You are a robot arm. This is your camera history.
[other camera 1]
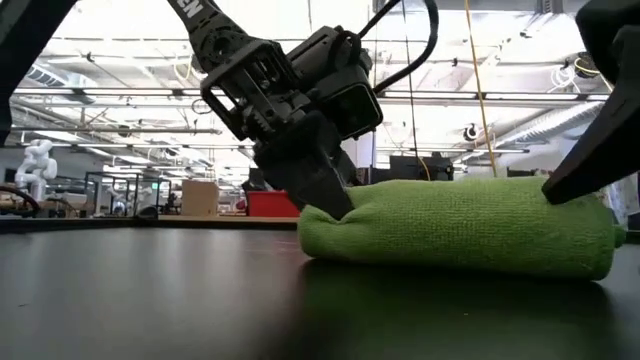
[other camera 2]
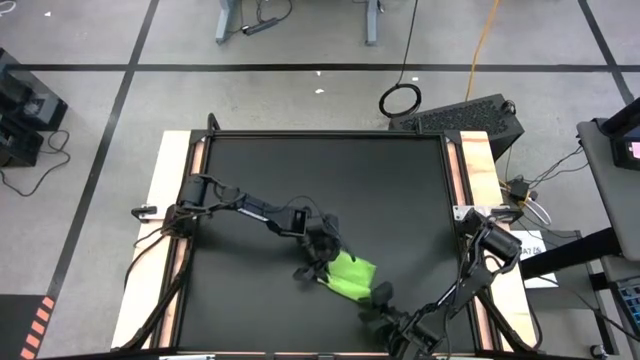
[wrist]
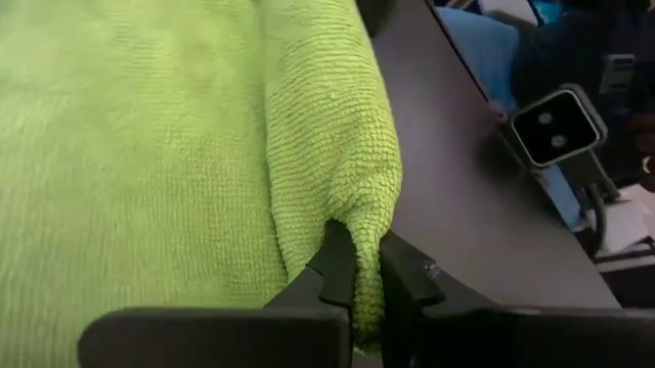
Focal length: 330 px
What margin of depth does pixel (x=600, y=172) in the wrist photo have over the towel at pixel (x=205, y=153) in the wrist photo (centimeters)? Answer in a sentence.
The camera's distance to pixel (x=600, y=172) in the wrist photo is greater than its distance to the towel at pixel (x=205, y=153) in the wrist photo by 9.4cm.
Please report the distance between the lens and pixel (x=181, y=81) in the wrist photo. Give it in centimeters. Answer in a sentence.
Pixel (x=181, y=81) in the wrist photo has a depth from the camera of 13.9cm.
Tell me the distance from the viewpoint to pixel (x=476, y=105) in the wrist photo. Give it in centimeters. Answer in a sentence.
Pixel (x=476, y=105) in the wrist photo sits 24.5cm from the camera.
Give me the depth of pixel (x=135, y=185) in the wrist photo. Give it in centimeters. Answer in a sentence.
The camera depth at pixel (x=135, y=185) in the wrist photo is 11.7cm.
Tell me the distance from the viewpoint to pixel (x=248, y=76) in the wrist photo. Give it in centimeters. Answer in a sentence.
Pixel (x=248, y=76) in the wrist photo has a depth from the camera of 15.1cm.
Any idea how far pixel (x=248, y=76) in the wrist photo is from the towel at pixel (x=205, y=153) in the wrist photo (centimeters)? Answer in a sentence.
Between pixel (x=248, y=76) in the wrist photo and the towel at pixel (x=205, y=153) in the wrist photo, the distance is 4.4cm.
